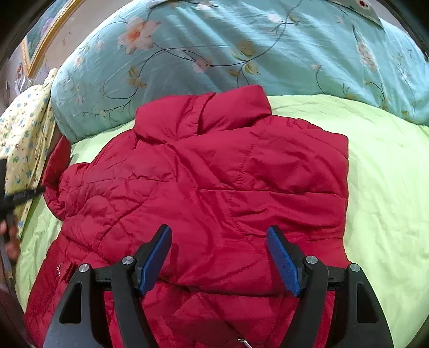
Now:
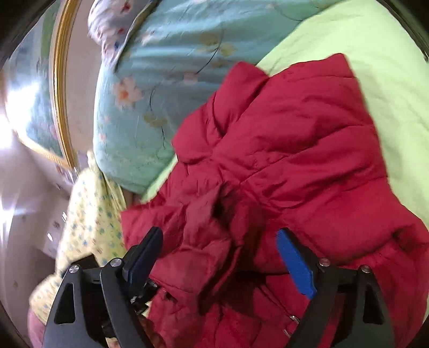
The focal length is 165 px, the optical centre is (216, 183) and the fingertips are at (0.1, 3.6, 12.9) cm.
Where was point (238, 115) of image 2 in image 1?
[228, 126]
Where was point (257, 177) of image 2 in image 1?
[231, 194]
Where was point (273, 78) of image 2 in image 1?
[275, 118]
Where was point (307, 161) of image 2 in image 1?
[288, 203]
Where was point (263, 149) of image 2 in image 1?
[254, 174]
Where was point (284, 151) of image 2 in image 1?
[271, 186]
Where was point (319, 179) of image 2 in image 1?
[293, 222]
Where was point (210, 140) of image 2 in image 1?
[181, 130]
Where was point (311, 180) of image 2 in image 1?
[287, 220]
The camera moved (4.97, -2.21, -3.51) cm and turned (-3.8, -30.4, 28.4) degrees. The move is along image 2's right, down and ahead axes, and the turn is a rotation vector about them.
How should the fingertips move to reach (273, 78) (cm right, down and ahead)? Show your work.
Same point in image 1: (275, 118)
Lens distortion: too large to triangulate
Depth by eye ≈ 18.8 cm
Right of the camera ≈ 8.0 cm
Down from the camera ≈ -14.8 cm
Offset = (right, down, depth) − fingertips = (8.0, -14.8, 18.8) − (0.1, 3.6, 12.9) = (7.9, -18.4, 5.9) cm
Between the fingers? no
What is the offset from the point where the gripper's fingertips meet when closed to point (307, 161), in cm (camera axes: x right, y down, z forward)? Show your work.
Same point in image 1: (288, 203)
Lens distortion: large, but it mostly cancels out here
Without the rotation = (288, 203) rotated by (3.8, 30.4, -28.4) degrees = (437, 113)
Disparity in x = 437 − 307 = 130 px
Pixels from centre = 437 − 216 = 221 px
Depth = (focal length × move right − pixels from centre × move ahead) / disparity = (165 × 4.97 − 221 × (-3.51)) / 130 = (820.05 − (-775.71)) / 130 = 1595.76 / 130 = 12.3 cm
Right of the camera ≈ 7.6 cm
Down from the camera ≈ -1.8 cm
Offset = (right, down, depth) − fingertips = (7.6, -1.8, 12.3) − (0.1, 3.6, 12.9) = (7.5, -5.4, -0.6) cm
Between the fingers? no
